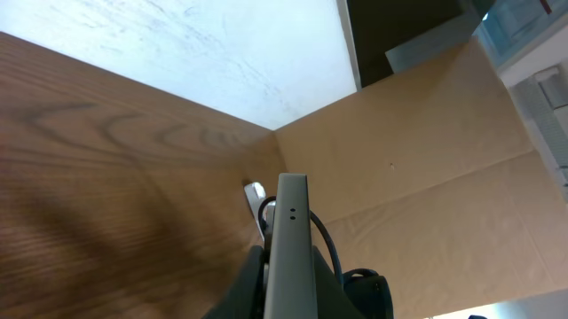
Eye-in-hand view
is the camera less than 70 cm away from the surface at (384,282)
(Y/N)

Y

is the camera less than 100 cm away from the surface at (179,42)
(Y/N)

Y

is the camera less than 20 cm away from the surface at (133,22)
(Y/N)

N

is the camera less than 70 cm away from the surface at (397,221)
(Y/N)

N

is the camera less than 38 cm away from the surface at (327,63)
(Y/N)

N

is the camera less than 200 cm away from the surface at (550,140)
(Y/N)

N

